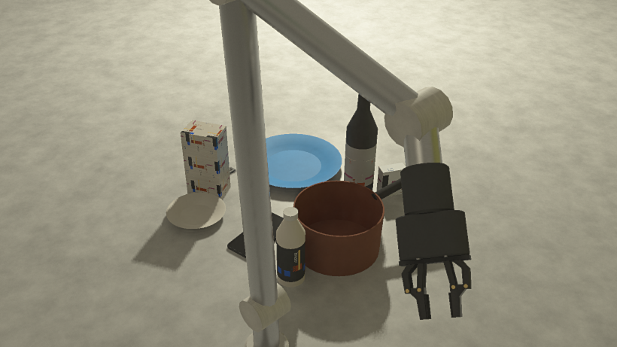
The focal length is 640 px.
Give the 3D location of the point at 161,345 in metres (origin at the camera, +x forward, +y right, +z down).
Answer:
(1.227, -0.281, 0.328)

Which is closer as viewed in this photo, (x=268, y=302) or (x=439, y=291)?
(x=268, y=302)

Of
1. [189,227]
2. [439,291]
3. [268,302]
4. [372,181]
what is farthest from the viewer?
[372,181]

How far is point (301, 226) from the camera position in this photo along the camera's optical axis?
51.09 inches

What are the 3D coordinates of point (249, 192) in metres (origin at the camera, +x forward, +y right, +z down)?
(0.973, -0.090, 0.029)

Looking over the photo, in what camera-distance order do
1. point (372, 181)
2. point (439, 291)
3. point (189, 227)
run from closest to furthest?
point (439, 291), point (189, 227), point (372, 181)

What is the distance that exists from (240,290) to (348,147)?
43.6 cm

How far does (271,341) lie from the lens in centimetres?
115.1

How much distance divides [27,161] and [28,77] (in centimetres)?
53.3

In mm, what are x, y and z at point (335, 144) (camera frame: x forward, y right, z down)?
(1825, 76, -84)

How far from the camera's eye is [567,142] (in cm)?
184.6

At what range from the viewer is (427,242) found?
0.786 m

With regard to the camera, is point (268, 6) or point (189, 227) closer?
point (268, 6)

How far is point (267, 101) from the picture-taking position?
79.90 inches

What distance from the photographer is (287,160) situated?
1745mm

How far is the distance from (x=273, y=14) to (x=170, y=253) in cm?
78.5

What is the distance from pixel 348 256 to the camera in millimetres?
1352

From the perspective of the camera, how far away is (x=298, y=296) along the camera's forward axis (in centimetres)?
133.4

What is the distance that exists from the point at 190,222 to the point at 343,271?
39.6 centimetres

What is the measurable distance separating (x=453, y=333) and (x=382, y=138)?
28.90 inches

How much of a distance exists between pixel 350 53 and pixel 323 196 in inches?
28.02

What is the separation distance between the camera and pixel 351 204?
1506mm
